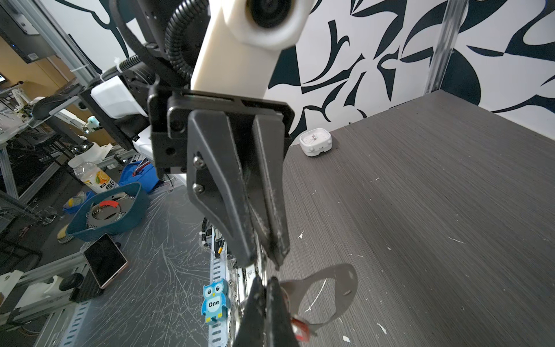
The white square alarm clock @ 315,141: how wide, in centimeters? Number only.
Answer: 9.8
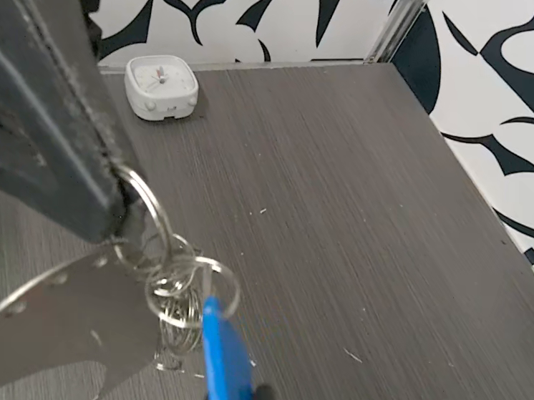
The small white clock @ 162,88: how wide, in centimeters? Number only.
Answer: 9.9
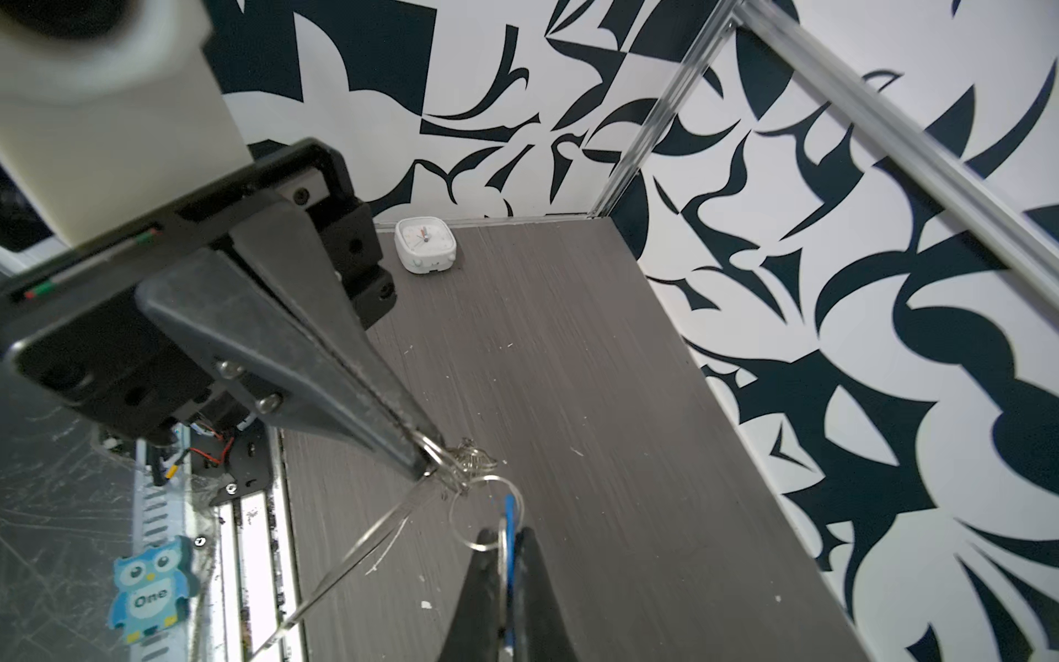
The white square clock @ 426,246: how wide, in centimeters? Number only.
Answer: 9.7
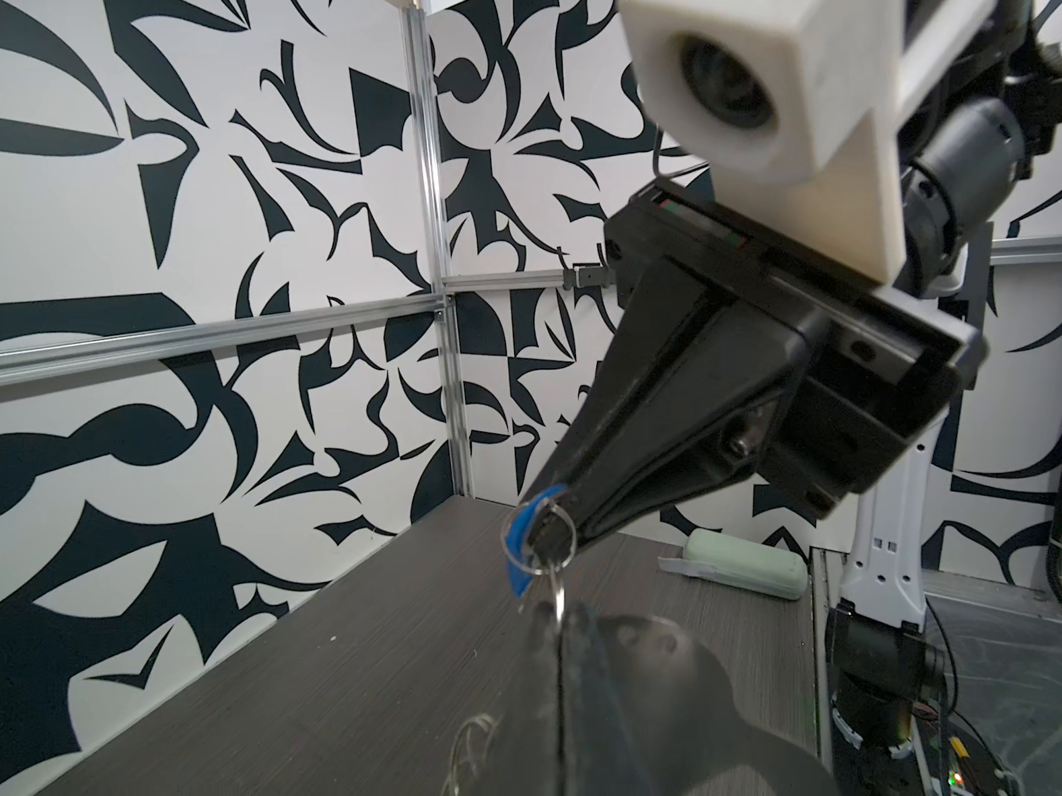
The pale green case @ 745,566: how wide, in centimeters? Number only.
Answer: 7.0
